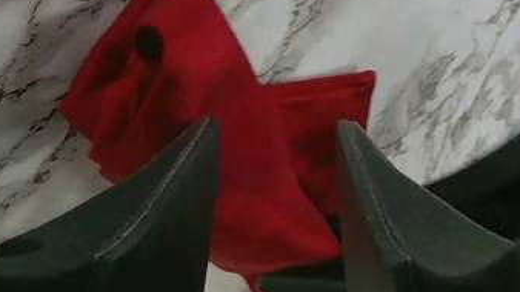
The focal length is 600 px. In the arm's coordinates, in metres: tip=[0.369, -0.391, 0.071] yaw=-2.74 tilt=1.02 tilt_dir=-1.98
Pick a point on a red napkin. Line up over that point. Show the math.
Red napkin: at (170, 66)
Spot straight below the gripper: (172, 100)
Error right in the picture ≈ 0.001 m
Error up in the picture ≈ 0.010 m
Picture right, in the arm's axes = (cos(yaw), sin(yaw)) = (cos(-2.74), sin(-2.74)) = (-0.920, -0.391)
Picture up, in the arm's axes = (-sin(yaw), cos(yaw)) = (0.391, -0.920)
Move = error right × picture right + error up × picture up = 0.001 × (-0.920, -0.391) + 0.010 × (0.391, -0.920) = (0.003, -0.010) m
Goal = tip + move = (0.369, -0.391) + (0.003, -0.010) = (0.372, -0.401) m
Distance to move = √(0.003² + (-0.010)²) = 0.010 m
Lined up to begin with (within 0.02 m)? 0.010 < 0.02, so yes
